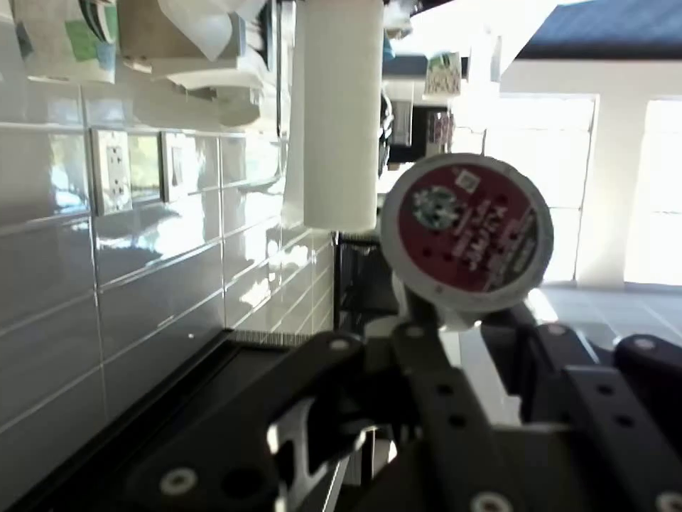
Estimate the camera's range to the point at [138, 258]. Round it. Approximately 77 centimetres.
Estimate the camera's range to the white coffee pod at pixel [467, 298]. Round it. Approximately 13 centimetres.
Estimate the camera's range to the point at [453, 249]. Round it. Approximately 14 centimetres.
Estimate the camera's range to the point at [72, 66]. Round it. Approximately 38 centimetres.
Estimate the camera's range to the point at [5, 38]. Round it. Approximately 52 centimetres.
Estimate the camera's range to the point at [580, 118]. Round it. Approximately 425 centimetres.
